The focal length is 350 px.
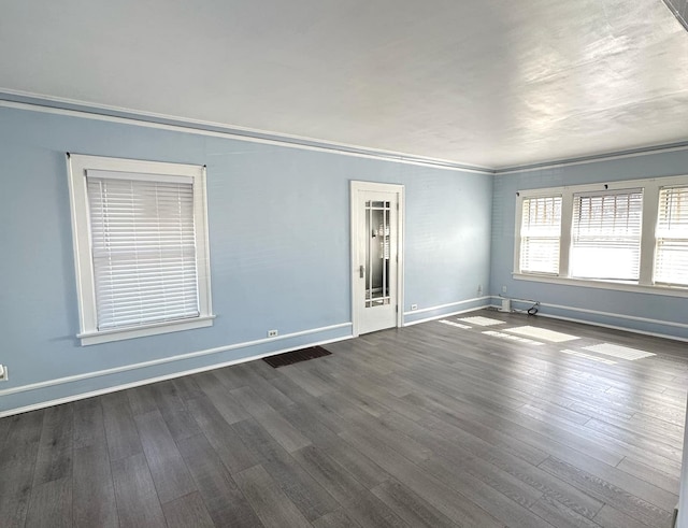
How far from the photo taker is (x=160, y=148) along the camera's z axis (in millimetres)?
3459

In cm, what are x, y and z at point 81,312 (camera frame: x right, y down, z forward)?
(-235, 43, 317)

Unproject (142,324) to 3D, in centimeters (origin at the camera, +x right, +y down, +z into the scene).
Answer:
(-197, 59, 346)

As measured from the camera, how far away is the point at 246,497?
6.68 ft

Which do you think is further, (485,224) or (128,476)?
(485,224)

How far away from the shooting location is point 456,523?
6.00 feet

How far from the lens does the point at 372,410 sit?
301 cm

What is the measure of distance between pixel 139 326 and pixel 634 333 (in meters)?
6.26

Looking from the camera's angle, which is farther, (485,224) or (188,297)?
(485,224)

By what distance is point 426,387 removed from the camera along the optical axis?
343 cm

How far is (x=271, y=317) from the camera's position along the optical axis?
427 cm

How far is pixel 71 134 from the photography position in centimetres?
306

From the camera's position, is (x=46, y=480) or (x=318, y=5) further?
(x=46, y=480)

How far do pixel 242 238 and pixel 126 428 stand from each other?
2.07 metres

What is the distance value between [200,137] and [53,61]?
1.42 m

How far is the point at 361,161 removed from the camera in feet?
16.1

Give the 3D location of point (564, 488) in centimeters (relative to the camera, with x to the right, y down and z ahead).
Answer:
(128, 131, 206)

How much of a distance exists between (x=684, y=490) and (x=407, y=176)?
4.85 meters

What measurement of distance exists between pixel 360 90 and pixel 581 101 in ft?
6.28

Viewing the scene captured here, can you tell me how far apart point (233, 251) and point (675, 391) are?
14.8 ft

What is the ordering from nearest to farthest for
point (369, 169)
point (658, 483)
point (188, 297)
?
point (658, 483)
point (188, 297)
point (369, 169)

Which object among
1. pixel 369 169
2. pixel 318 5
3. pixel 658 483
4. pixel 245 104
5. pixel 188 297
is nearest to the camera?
pixel 318 5

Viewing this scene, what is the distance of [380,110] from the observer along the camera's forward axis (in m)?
3.29
